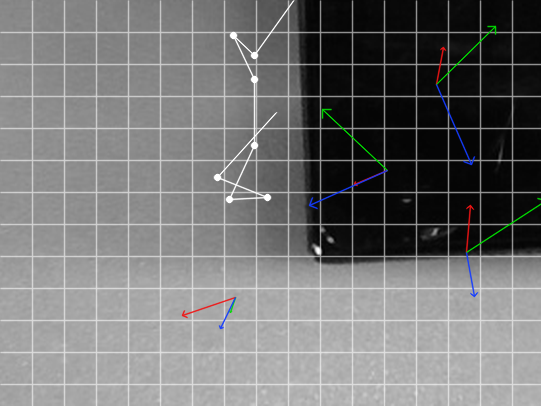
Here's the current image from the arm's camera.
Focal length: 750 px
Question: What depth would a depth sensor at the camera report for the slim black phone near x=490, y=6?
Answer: approx. 133 mm

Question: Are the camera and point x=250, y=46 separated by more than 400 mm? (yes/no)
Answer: no

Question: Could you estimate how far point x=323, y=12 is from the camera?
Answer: approx. 138 mm

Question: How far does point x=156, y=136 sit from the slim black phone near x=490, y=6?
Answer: approx. 70 mm

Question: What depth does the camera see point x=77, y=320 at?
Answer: approx. 150 mm

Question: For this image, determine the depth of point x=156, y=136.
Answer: approx. 154 mm

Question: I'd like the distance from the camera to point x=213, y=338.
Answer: approx. 145 mm

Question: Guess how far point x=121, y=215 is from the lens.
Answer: approx. 152 mm

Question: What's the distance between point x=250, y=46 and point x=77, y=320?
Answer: approx. 63 mm

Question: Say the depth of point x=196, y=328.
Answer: approx. 146 mm

